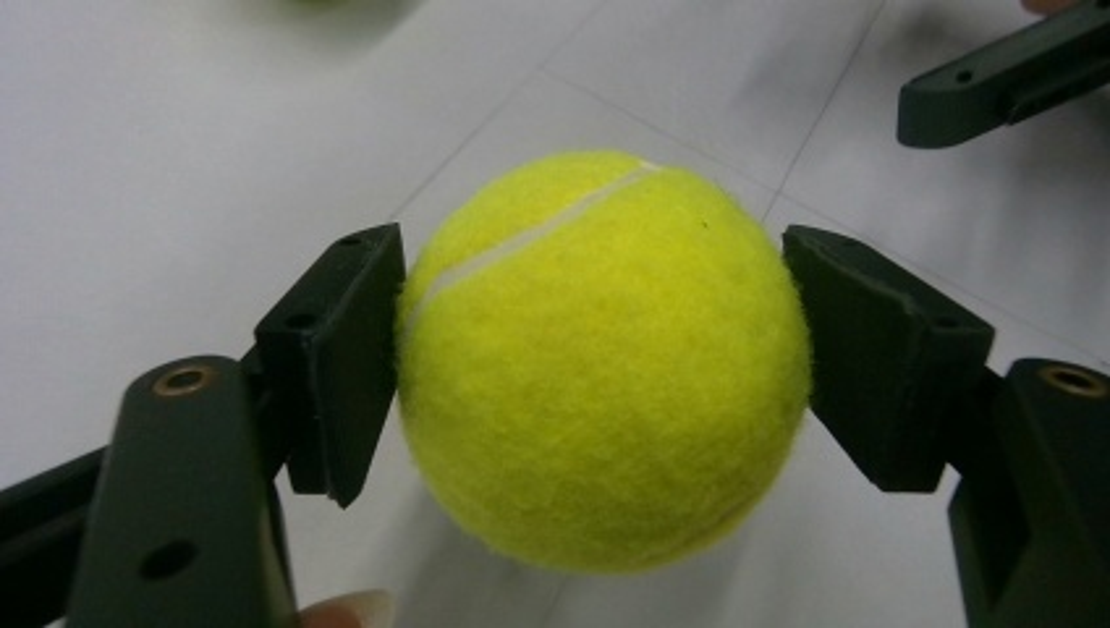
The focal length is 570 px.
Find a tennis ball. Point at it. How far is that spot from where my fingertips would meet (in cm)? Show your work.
Where the fingertips would meet: pixel (579, 289), depth ≈ 10.8 cm
Tennis ball: pixel (603, 338), depth ≈ 7.3 cm
Forward = object depth - fingertip depth = 7.3 - 10.8 = -3.5 cm
Right of the fingertips ≈ 0.2 cm
Down from the fingertips ≈ 0.8 cm
Total distance = √(forward² + right² + down²) = √((-3.5)² + 0.2² + 0.8²) = 3.6 cm
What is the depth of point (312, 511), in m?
0.127
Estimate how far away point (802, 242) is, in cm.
10.0
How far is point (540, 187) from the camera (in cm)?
8.6
